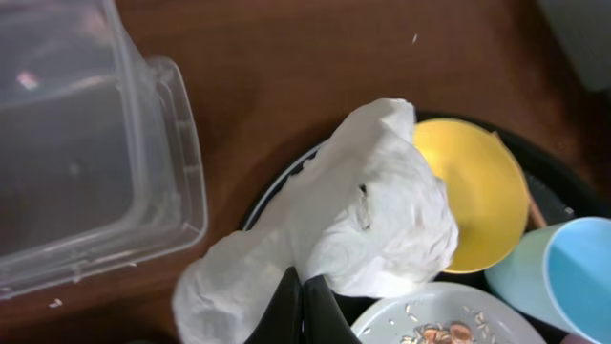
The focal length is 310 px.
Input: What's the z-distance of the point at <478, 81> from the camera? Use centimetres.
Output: Around 32.9 centimetres.
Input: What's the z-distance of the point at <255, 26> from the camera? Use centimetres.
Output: Around 34.2 centimetres.
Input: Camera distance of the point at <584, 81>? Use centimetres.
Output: Around 32.8 centimetres.
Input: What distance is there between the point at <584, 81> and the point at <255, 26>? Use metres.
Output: Around 0.361 metres.
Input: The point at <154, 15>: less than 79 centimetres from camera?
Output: Yes.
